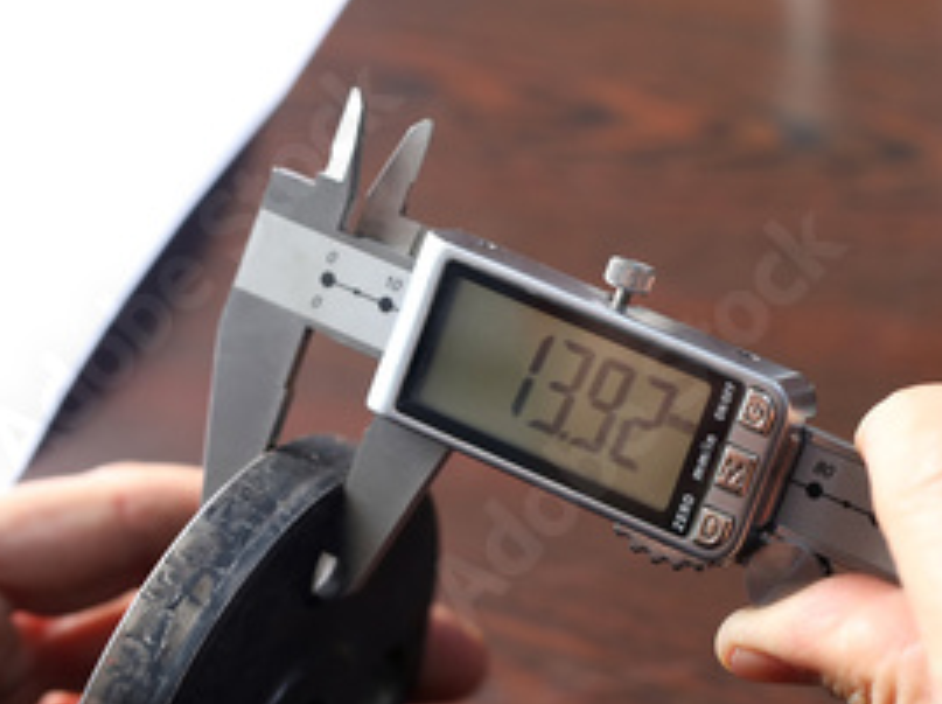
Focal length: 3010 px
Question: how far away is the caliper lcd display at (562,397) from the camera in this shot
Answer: Around 46.4 centimetres

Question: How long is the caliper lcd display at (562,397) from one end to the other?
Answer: Around 4.7 centimetres

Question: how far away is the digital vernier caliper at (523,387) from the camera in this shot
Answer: Around 46.7 centimetres

